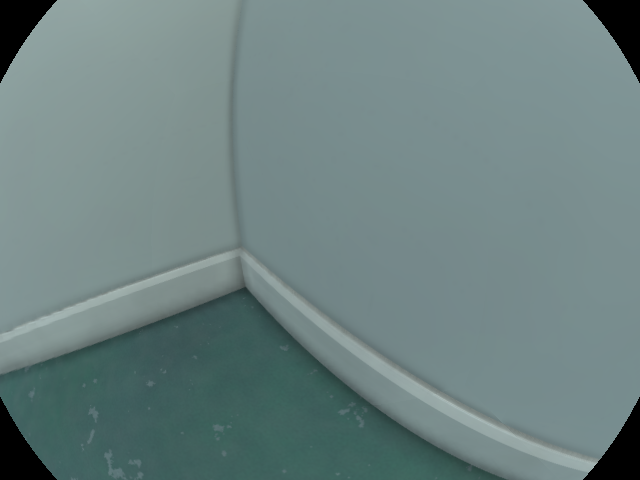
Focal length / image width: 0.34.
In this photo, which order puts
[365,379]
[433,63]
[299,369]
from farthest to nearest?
1. [299,369]
2. [365,379]
3. [433,63]

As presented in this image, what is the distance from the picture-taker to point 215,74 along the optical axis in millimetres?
286

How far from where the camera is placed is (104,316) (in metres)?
0.254

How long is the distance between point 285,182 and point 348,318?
0.618ft

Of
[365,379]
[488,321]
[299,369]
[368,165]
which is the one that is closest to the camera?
[488,321]

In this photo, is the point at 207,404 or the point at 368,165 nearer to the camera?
the point at 368,165

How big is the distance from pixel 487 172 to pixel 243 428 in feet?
1.219

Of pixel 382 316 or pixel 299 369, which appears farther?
pixel 299 369

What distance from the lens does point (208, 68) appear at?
0.891ft

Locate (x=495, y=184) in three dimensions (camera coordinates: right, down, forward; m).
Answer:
(0.110, -0.035, 0.100)

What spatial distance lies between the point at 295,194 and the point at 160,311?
1.254 feet

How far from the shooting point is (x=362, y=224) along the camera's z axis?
0.637 ft

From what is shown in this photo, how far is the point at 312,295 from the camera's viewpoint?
0.294m

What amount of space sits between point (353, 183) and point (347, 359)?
21.6 centimetres

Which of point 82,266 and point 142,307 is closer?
point 82,266

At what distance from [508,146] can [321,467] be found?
0.355 meters

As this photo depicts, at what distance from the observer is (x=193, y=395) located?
22.5 cm

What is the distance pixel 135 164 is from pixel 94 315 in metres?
0.311

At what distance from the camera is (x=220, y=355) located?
305 mm

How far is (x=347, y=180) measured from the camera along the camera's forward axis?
192mm

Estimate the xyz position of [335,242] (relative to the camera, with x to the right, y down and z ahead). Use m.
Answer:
(0.017, 0.003, 0.228)

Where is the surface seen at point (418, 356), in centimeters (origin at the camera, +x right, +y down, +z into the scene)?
(9.9, 11.8, 17.9)

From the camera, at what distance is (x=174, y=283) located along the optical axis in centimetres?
36.1
